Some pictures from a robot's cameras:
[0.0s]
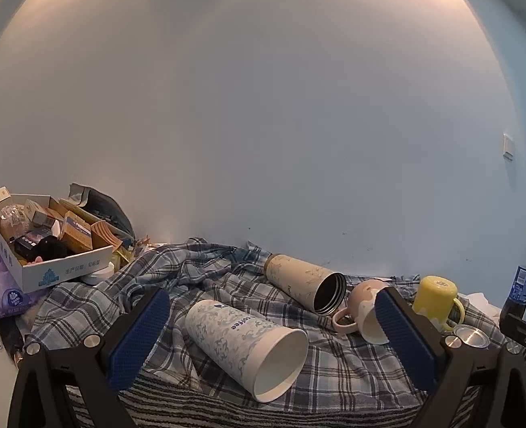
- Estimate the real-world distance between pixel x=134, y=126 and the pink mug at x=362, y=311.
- 67.3 centimetres.
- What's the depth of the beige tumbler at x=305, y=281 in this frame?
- 41.0 centimetres.
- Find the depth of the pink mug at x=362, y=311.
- 32.8 centimetres.
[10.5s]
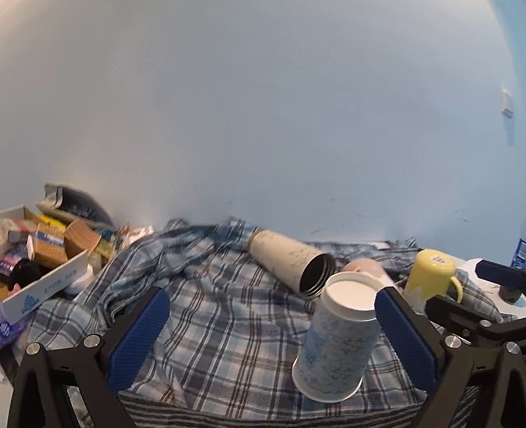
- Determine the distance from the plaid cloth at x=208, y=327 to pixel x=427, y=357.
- 30.9 centimetres.
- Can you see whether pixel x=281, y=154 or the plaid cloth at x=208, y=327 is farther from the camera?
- Pixel x=281, y=154.
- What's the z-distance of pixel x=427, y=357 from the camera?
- 5.8 centimetres.
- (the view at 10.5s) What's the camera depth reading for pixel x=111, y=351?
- 6.2 centimetres.
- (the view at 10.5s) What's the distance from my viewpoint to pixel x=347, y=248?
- 58.7 centimetres.
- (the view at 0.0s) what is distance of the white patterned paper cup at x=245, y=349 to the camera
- 20.4 centimetres.
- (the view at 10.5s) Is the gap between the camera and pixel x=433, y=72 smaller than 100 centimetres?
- Yes.
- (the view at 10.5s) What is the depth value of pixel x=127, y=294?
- 29.5 centimetres.
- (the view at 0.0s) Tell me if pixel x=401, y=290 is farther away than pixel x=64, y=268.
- Yes.
